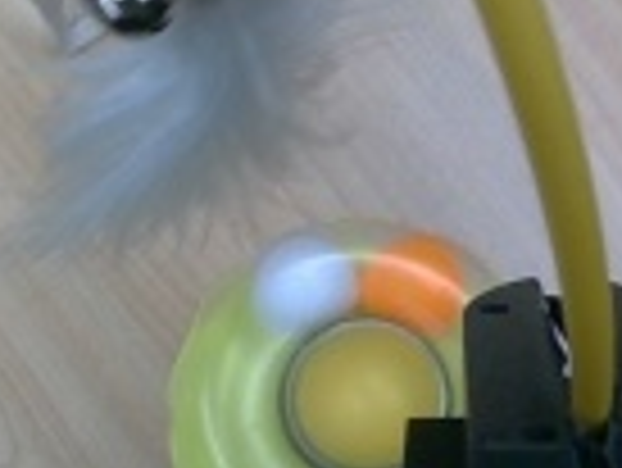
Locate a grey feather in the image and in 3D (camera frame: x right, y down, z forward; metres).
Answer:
(165, 106), at (-0.044, -0.040, 0.328)

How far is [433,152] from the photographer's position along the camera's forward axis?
1.108 feet

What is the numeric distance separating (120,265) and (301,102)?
7.9 cm

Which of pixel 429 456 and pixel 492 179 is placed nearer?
pixel 429 456

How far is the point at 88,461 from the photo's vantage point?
31.1 cm

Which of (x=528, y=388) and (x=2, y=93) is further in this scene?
(x=2, y=93)

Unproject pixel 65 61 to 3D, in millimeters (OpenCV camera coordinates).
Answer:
(-74, -53, 327)

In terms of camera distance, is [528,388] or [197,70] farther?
[197,70]

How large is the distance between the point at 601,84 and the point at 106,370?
196 millimetres

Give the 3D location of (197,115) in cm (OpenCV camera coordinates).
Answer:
(-3.5, -3.7, 32.9)

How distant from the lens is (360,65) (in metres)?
0.34

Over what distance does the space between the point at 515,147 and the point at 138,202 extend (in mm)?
127

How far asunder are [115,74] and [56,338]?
0.08 metres

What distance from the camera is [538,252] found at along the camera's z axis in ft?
1.11

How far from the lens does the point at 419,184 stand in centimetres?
33.6

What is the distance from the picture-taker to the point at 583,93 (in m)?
0.35

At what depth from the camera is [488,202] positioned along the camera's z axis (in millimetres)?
338

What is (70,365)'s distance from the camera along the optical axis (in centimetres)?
31.4
